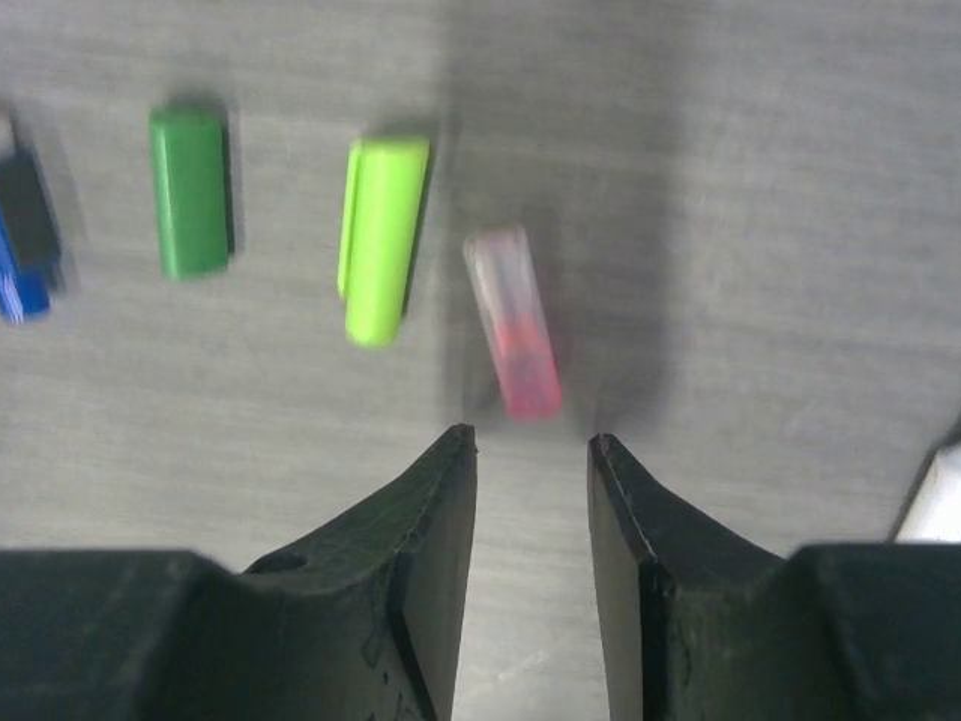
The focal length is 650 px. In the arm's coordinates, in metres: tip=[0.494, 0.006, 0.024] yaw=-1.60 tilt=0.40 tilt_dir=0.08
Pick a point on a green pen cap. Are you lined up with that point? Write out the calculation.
Green pen cap: pixel (388, 164)
Where the gripper would land: (530, 433)
Gap right in the image ≈ -0.023 m
Gap up in the image ≈ 0.064 m
Image right, in the arm's axes = (cos(yaw), sin(yaw)) = (cos(-1.60), sin(-1.60)) = (-0.029, -1.000)
Image up, in the arm's axes = (-sin(yaw), cos(yaw)) = (1.000, -0.029)
Move = gap right × image right + gap up × image up = -0.023 × (-0.029, -1.000) + 0.064 × (1.000, -0.029) = (0.065, 0.021) m
Goal = tip + move = (0.494, 0.006) + (0.065, 0.021) = (0.559, 0.027) m
Distance to move = √(0.065² + 0.021²) = 0.068 m
Lined up (within 0.02 m)? 0.068 ≥ 0.02, so no
